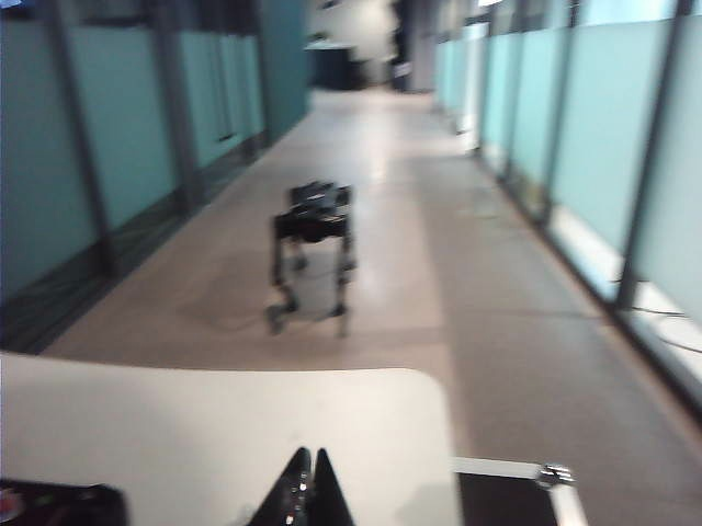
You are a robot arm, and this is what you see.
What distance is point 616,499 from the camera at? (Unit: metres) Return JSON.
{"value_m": 1.296}

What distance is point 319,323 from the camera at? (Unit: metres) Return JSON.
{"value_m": 2.113}

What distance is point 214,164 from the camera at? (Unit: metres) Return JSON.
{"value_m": 3.870}

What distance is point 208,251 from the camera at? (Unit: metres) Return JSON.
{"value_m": 2.864}

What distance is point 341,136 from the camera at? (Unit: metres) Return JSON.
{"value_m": 6.119}

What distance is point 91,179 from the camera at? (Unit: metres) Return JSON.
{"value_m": 2.241}

